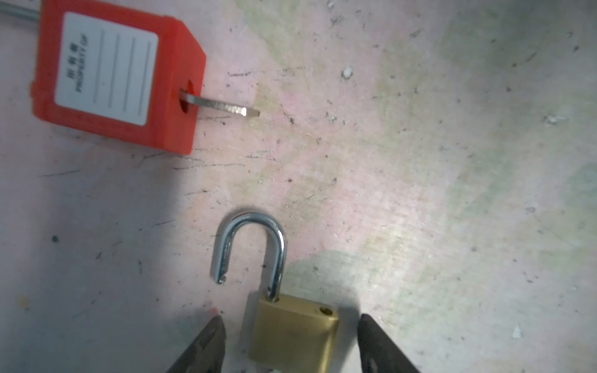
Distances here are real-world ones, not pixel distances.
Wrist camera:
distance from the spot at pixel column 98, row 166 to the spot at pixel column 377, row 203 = 12 centimeters.
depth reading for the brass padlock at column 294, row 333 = 9 centimeters.
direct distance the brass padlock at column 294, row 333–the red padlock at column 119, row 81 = 11 centimeters.
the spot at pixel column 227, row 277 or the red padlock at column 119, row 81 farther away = The spot at pixel column 227, row 277.
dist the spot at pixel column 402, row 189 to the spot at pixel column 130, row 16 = 11 centimeters.
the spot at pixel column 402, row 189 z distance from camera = 9 centimeters.
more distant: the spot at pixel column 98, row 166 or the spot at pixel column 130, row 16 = The spot at pixel column 98, row 166.
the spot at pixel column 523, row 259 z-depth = 10 centimeters.
